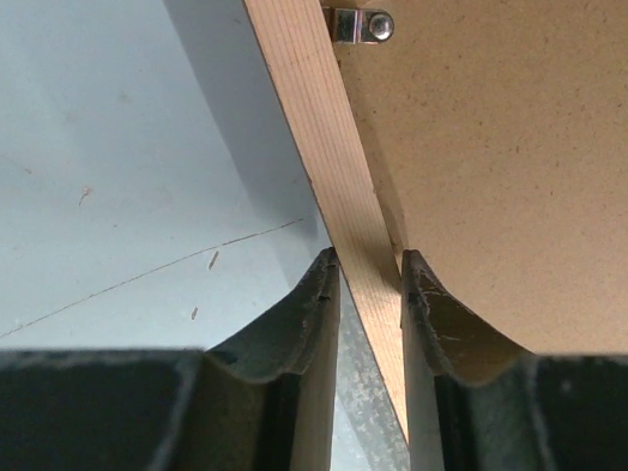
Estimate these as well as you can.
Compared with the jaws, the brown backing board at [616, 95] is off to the right.
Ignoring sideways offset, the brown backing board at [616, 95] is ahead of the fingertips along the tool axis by 4.0 centimeters.
